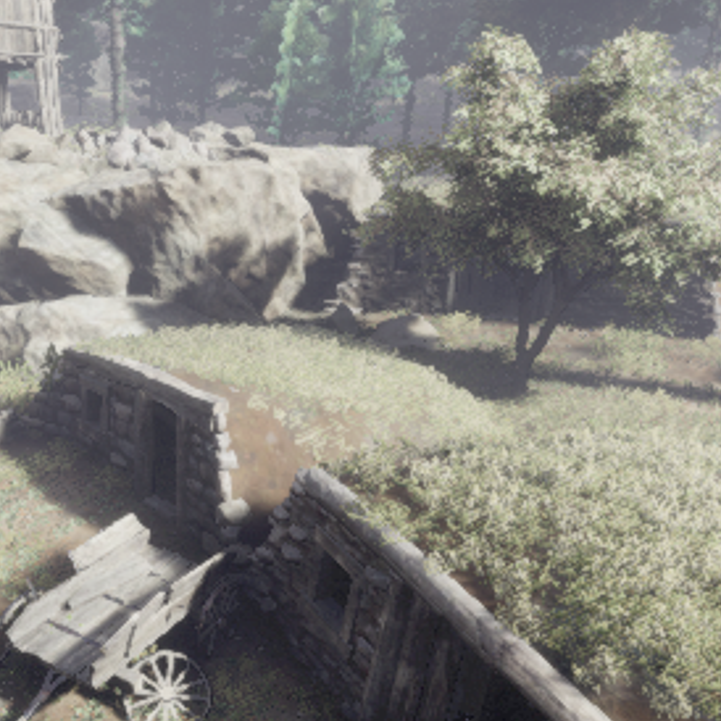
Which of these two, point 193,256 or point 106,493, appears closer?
point 106,493

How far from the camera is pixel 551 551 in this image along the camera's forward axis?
951 centimetres

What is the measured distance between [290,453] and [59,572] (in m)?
4.25

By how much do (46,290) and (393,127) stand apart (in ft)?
155

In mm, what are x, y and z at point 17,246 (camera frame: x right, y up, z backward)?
(-8958, 2962, -20819)

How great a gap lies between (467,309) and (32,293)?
39.1 ft

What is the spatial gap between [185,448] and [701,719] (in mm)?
8810

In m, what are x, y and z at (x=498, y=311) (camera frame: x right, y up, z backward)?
(3.64, 1.31, -24.46)

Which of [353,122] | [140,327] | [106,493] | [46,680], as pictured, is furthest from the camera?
[353,122]

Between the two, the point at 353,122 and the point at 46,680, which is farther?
the point at 353,122

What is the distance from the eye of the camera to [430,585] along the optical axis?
9.48 m

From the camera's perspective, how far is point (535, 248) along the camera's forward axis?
17134 millimetres

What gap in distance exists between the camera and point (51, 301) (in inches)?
838

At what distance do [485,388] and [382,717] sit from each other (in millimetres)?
10356

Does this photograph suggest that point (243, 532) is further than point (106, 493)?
No

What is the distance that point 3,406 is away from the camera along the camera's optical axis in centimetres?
1853

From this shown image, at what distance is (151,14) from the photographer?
39083 mm

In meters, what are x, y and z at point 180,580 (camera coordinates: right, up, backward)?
(-2.50, -3.01, -11.12)

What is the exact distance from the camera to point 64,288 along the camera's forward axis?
2103 cm

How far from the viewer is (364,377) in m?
15.8

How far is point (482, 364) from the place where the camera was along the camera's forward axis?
20575 mm

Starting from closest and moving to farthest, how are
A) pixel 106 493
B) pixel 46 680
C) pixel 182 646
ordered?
pixel 46 680
pixel 182 646
pixel 106 493

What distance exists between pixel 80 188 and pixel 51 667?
14476 mm
